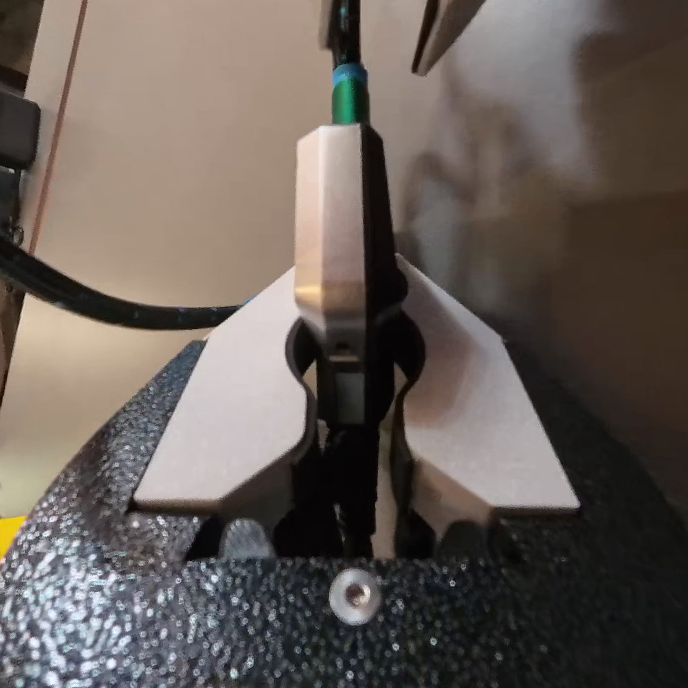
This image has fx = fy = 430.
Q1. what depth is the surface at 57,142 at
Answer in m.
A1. 0.435 metres.

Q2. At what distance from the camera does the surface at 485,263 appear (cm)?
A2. 14.1 centimetres.

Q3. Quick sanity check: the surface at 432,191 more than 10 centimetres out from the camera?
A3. Yes.

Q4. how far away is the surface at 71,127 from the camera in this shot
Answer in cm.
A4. 40.8 centimetres.

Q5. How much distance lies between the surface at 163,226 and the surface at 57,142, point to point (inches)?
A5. 10.9 inches.

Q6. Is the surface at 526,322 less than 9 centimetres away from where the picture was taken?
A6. No.

